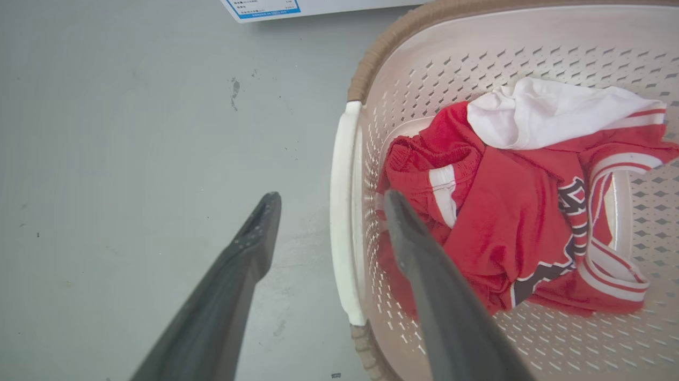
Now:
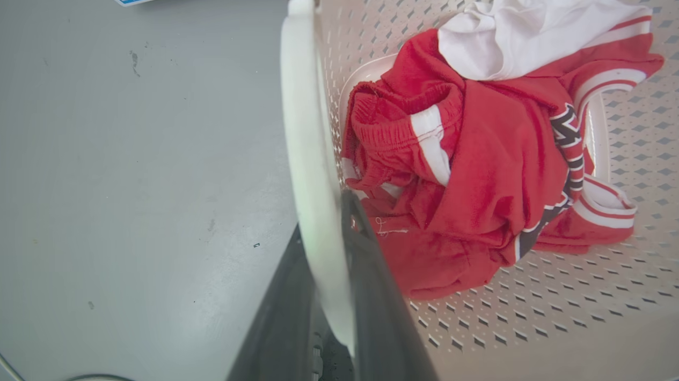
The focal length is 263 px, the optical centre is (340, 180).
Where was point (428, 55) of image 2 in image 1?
[458, 122]
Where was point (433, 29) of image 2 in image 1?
[466, 102]
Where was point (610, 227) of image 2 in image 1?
[615, 297]
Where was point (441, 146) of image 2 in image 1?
[452, 197]
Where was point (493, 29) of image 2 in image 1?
[513, 109]
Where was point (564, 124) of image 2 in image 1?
[569, 194]
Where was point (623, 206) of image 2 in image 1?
[635, 279]
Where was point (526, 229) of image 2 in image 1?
[519, 278]
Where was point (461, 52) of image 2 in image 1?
[487, 123]
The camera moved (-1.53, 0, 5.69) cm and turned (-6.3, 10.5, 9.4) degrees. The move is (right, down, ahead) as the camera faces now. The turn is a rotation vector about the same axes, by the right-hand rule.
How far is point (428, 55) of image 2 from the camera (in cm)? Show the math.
In image 1: (458, 122)
Lens distortion: small
With the camera's turn undone = (458, 122) rotated by (6.3, -10.5, -9.4) degrees = (394, 81)
Parallax in x = 394 - 428 = -34 px
Pixels from centre = 394 - 340 = 54 px
Depth = (focal length * move right - pixels from centre * move ahead) / parallax = (263 * (-1.53) - 54 * 5.69) / (-34) = (-402.39 - 307.26) / (-34) = -709.65 / (-34) = 20.9 cm
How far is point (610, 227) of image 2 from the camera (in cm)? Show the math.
In image 1: (615, 297)
Lens distortion: too large to triangulate
Depth ≈ 20.5 cm
